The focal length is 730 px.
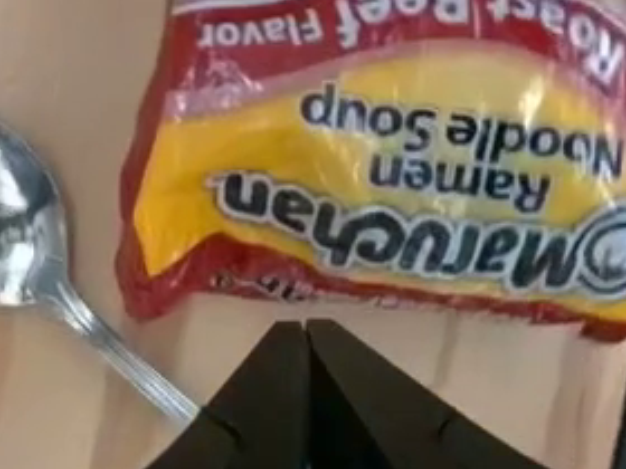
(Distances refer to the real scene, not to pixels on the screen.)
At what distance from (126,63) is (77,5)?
0.018m

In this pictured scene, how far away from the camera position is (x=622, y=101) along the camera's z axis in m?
0.161

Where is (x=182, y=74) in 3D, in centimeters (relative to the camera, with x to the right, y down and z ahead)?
(-2.6, -3.1, 13.9)

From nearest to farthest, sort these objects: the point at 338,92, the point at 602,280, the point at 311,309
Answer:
the point at 338,92, the point at 602,280, the point at 311,309

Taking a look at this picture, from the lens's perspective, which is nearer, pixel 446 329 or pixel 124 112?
pixel 124 112

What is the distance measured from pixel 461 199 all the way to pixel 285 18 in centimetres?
5.2

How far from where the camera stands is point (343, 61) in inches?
5.70

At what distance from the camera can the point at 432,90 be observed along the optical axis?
0.148 meters

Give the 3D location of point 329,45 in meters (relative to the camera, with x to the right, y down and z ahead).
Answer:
(0.003, -0.038, 0.145)

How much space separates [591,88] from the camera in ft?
0.514

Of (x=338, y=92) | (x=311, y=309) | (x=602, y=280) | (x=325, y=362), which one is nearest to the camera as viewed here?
(x=325, y=362)

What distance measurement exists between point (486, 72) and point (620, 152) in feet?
0.118

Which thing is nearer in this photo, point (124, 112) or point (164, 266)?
point (164, 266)

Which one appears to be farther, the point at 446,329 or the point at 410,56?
the point at 446,329

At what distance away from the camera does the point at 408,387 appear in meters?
0.083

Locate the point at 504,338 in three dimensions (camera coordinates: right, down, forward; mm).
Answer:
(53, 29, 211)

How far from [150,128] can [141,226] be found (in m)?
0.021

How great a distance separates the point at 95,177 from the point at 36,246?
0.90 inches

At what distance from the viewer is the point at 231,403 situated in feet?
0.252

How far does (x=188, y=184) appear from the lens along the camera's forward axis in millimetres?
144

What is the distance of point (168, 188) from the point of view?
14.4cm

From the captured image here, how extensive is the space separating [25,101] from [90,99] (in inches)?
0.60

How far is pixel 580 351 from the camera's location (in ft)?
0.722
